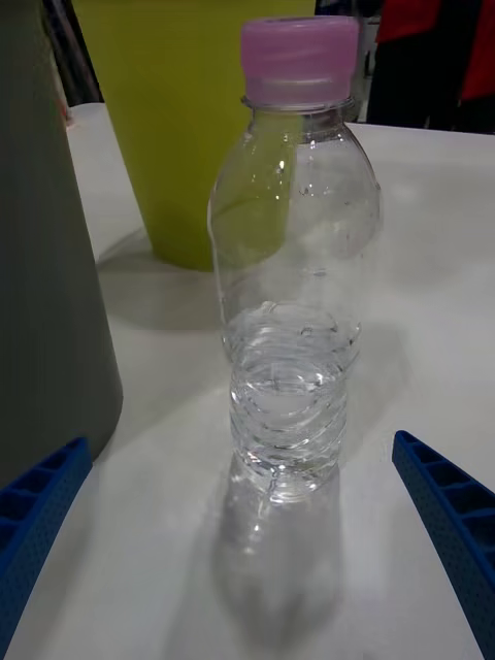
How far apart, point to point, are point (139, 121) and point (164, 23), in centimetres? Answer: approx. 7.6 centimetres
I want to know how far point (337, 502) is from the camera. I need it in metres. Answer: approx. 0.224 metres
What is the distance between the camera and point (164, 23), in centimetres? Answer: approx. 26.6 centimetres
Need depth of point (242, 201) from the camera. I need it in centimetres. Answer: approx. 13.3 centimetres
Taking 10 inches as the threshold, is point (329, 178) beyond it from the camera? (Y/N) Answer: N
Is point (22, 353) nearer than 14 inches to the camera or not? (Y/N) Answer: Y
